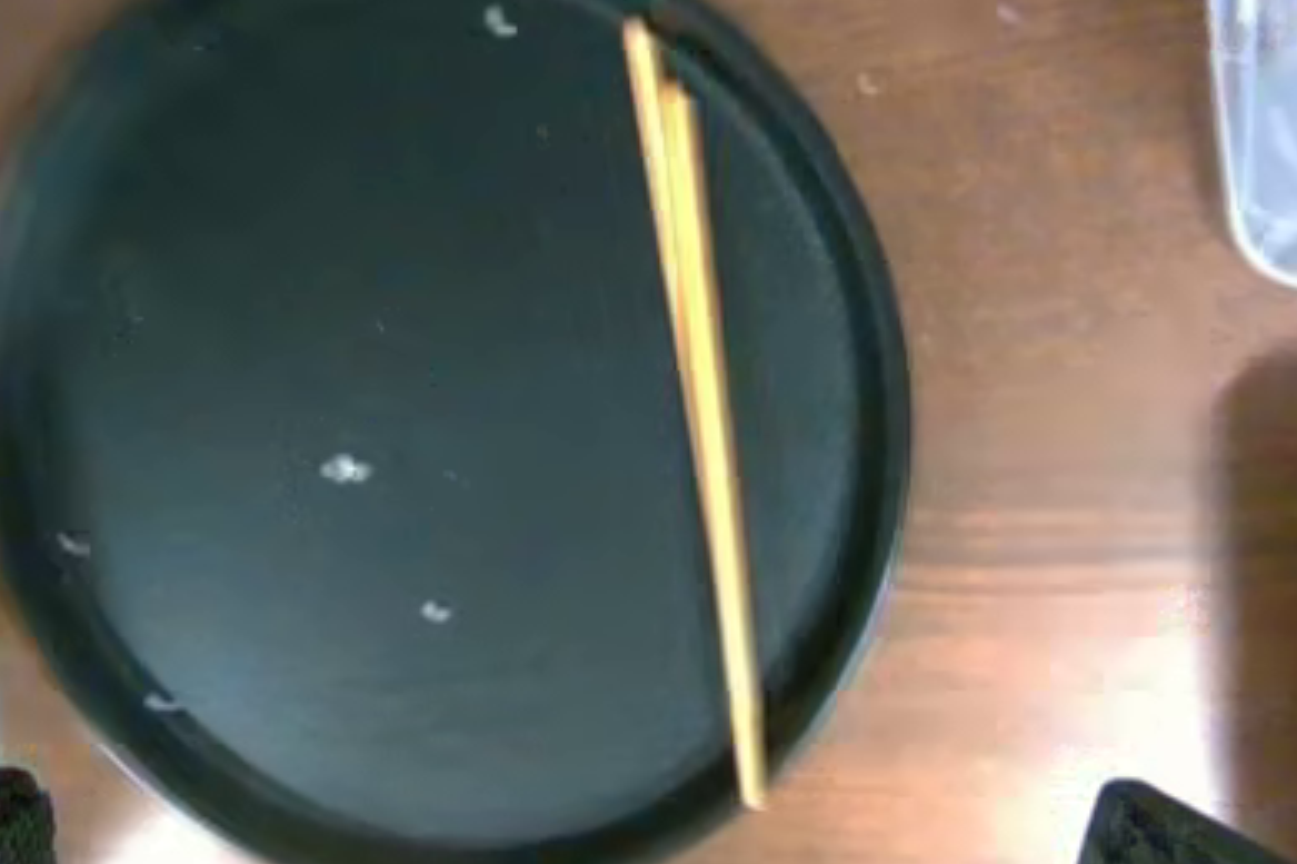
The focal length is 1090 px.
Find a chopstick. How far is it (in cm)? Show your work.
Position in the image: (671, 138)
Edge pixels: (653, 34), (766, 773)
Size in pixels = √((766 − 653)² + (773 − 34)²) = 748 px
Physical size ≈ 25.4 cm
Distance from the camera = focal length × physical size ÷ size in pixels = 1090 × 25.4 ÷ 748 = 37.0 cm
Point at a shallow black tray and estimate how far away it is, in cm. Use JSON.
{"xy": [338, 442], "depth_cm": 41.6}
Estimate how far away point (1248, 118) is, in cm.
31.8
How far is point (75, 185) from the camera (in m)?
0.43
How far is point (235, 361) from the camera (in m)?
0.42
